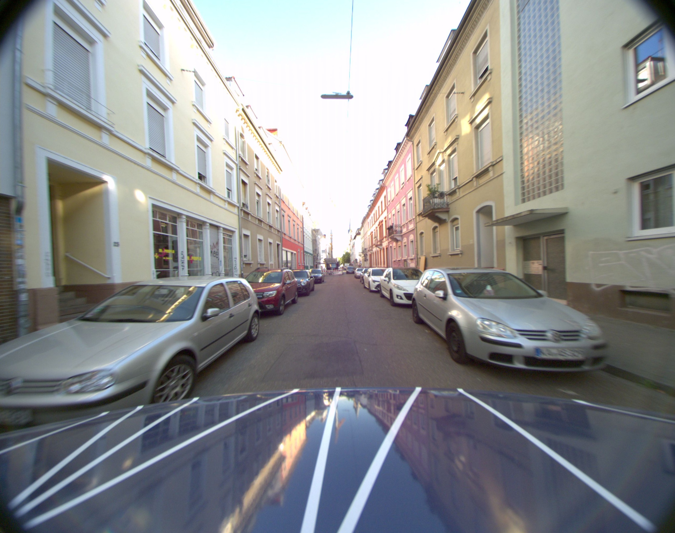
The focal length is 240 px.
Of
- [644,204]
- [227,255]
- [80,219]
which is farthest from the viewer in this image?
[227,255]

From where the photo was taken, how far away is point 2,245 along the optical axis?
13.7 ft

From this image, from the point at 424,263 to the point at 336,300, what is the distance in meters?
8.02

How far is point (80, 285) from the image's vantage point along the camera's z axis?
6124 mm

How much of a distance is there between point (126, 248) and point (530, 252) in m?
12.4

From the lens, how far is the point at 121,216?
6.52m

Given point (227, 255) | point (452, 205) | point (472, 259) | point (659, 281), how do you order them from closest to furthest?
point (659, 281), point (472, 259), point (452, 205), point (227, 255)

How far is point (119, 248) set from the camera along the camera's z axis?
6408mm

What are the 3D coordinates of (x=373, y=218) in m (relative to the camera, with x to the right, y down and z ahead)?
(6.27, -9.25, 43.13)

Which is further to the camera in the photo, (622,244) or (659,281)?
(622,244)

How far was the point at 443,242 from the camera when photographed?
541 inches

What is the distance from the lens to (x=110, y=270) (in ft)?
20.1

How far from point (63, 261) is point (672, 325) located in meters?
13.3

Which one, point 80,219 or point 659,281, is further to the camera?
point 80,219

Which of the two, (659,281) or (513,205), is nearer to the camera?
(659,281)

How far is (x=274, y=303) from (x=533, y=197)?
8821 millimetres

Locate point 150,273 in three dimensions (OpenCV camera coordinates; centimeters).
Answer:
(-589, 13, 740)

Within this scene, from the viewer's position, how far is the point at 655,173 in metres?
4.43

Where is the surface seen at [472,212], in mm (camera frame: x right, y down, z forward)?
(5997, -2541, 10654)

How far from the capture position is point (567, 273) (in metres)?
6.34

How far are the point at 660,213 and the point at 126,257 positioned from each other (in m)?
12.5

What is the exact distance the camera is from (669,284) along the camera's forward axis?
430 centimetres

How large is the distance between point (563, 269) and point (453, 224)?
659cm
